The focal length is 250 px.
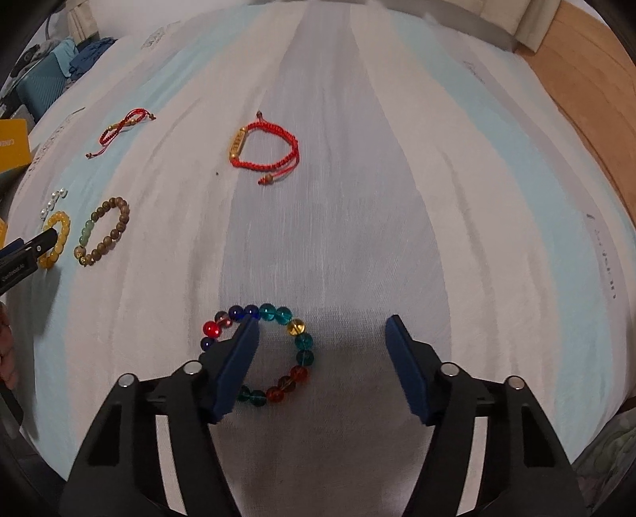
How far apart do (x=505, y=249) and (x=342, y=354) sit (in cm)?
16.6

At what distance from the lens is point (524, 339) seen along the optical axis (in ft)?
0.460

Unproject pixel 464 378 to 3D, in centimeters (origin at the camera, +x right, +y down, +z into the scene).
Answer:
(4.9, 4.1, 6.8)

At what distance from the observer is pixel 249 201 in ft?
0.541

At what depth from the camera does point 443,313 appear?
14.6 cm

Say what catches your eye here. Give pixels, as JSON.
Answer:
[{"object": "wooden floor", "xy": [588, 80]}, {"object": "multicolour glass bead bracelet", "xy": [296, 342]}, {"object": "red cord bracelet", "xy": [262, 148]}]

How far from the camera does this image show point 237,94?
23.4 centimetres

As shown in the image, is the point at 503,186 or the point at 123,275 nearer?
the point at 123,275

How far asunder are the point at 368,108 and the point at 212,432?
1.048ft

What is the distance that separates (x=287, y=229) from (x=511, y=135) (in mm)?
391

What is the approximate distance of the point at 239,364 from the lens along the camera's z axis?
8.7 cm

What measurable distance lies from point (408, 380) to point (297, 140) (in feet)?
0.621

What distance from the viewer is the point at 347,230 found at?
0.534ft

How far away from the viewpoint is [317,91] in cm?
24.5

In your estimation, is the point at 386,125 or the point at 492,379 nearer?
the point at 492,379

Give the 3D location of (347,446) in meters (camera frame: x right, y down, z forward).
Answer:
(0.013, 0.107, 0.110)

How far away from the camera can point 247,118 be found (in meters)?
0.208

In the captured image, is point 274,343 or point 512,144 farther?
point 512,144
